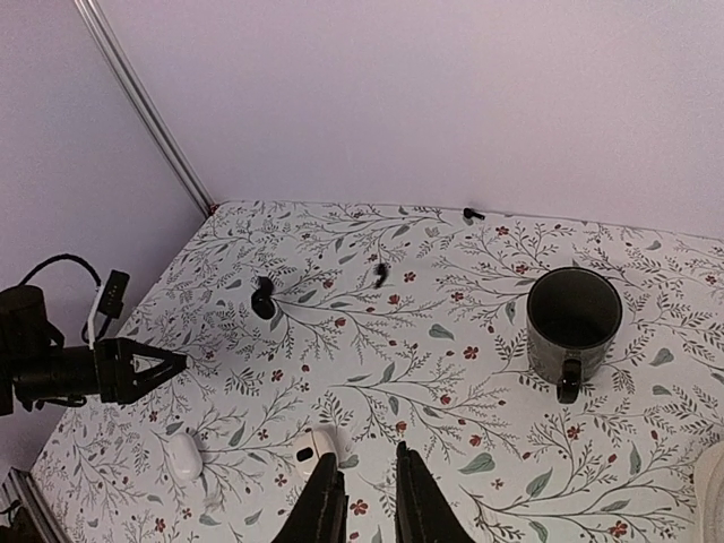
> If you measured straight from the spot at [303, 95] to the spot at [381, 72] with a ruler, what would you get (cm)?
Close to 13.6 cm.
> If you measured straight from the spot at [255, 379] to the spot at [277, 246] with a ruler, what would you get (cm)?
Close to 25.2 cm.
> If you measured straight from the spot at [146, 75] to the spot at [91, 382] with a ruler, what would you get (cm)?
Close to 59.1 cm.
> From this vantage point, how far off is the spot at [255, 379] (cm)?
That's 46.6 cm.
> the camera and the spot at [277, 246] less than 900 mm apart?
yes
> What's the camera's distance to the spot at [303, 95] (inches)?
It's 20.7 in away.
